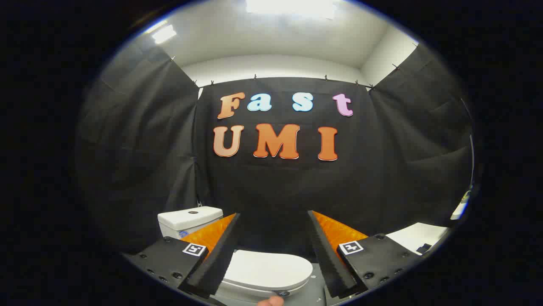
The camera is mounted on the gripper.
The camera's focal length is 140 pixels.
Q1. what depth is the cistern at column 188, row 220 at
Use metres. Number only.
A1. 0.438

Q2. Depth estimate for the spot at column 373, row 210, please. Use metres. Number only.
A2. 0.963

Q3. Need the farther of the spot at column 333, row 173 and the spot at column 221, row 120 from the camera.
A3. spot at column 221, row 120

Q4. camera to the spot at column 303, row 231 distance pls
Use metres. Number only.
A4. 1.085

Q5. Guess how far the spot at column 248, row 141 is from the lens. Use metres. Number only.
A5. 1.247

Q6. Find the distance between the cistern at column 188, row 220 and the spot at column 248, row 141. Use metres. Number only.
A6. 0.944

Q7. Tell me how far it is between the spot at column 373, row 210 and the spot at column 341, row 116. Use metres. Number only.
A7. 1.050

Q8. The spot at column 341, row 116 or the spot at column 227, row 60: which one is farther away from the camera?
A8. spot at column 227, row 60

